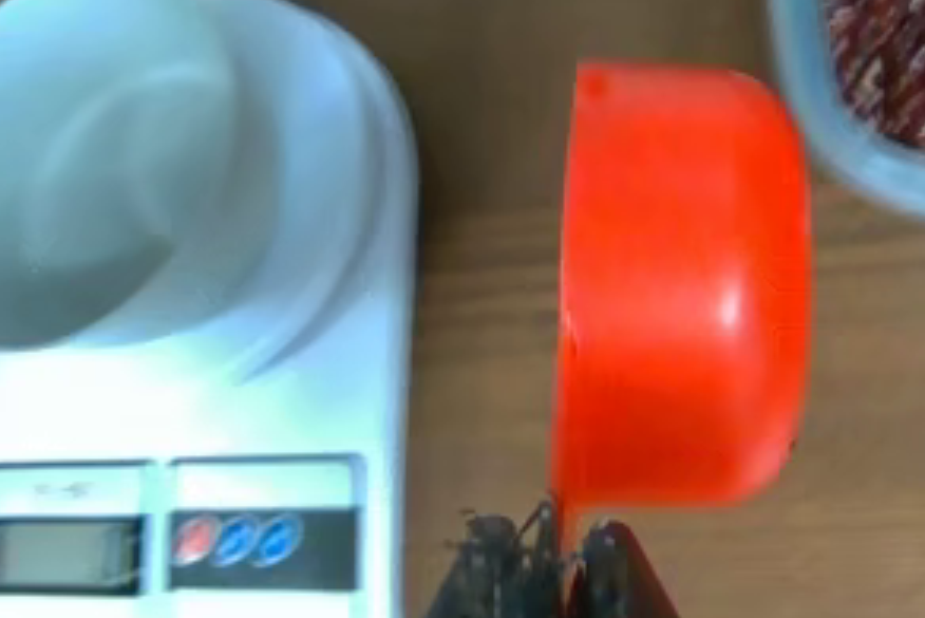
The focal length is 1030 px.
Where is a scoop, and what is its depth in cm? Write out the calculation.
Location: (685, 179)
Opposite edges: (674, 501), (696, 71)
Size in pixels = √((696 - 674)² + (501 - 71)²) = 431 px
Physical size ≈ 4.3 cm
Distance from the camera = focal length × physical size / size in pixels = 1030 × 4.3 / 431 = 10.3 cm
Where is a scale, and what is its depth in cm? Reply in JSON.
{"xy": [178, 486], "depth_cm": 31.8}
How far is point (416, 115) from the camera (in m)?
0.365
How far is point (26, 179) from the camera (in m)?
0.339
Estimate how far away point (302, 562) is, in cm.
30.2
